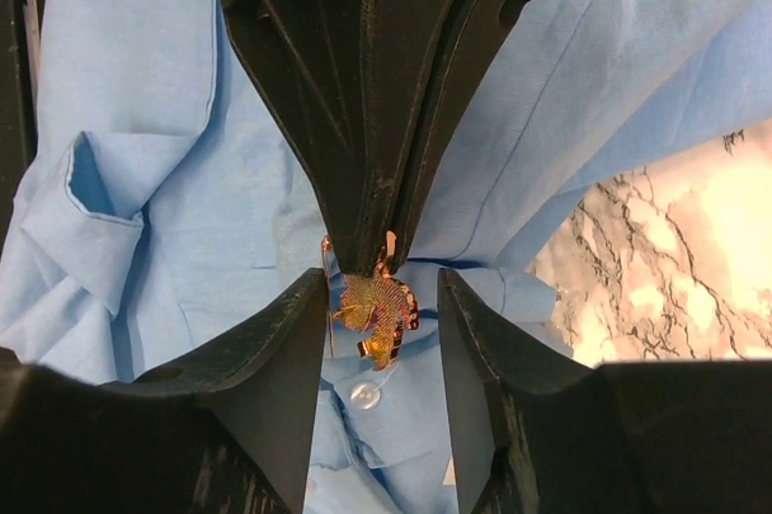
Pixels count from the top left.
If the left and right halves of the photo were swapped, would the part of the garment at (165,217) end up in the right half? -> yes
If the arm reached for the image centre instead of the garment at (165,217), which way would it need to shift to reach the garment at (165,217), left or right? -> left
